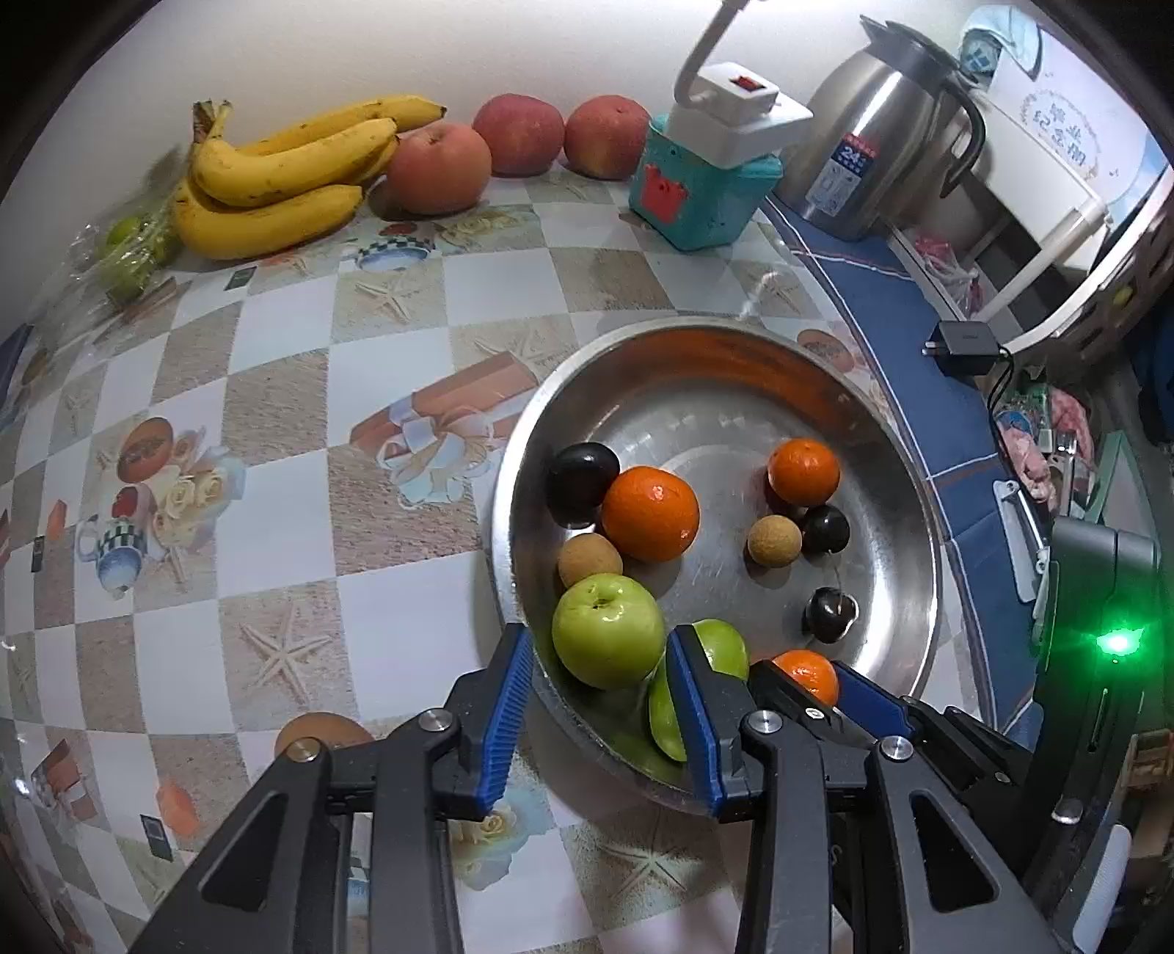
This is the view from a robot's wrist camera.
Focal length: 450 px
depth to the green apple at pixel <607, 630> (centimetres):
13.8
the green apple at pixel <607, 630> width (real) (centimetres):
4.0
